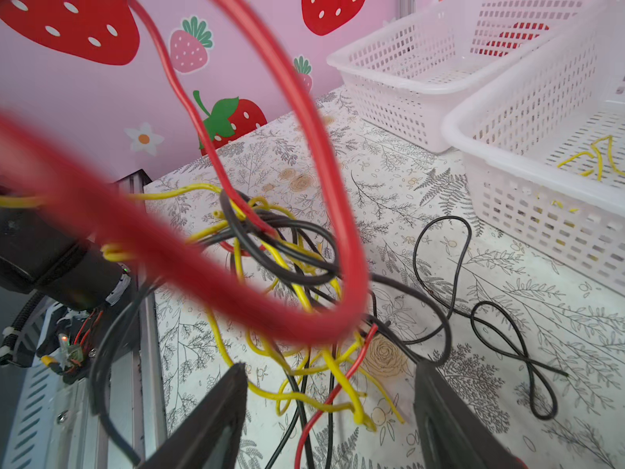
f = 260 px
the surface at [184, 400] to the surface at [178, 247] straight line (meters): 0.234
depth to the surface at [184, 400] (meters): 0.242
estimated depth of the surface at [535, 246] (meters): 0.225
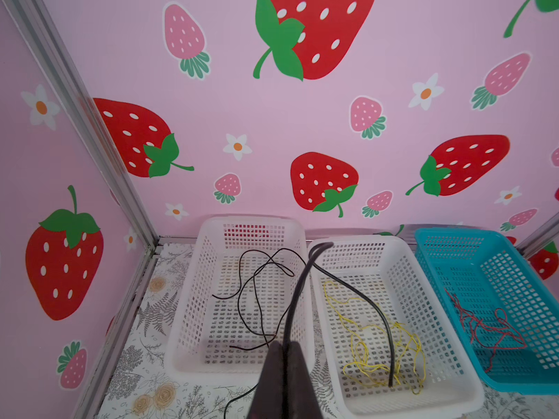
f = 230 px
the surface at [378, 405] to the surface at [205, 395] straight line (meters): 0.329
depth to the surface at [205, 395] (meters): 0.451
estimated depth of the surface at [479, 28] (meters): 0.387
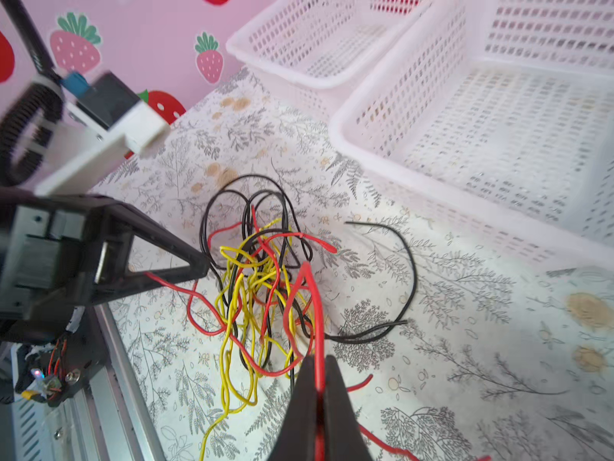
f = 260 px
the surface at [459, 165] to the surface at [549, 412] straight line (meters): 0.234
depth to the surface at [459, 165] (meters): 0.304
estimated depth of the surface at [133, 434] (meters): 0.279
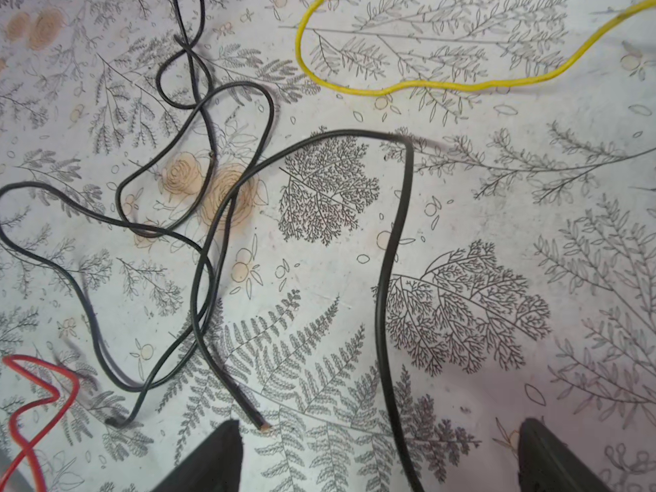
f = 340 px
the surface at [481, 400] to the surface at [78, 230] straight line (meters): 0.261
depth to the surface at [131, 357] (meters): 0.205
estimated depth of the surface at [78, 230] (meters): 0.248
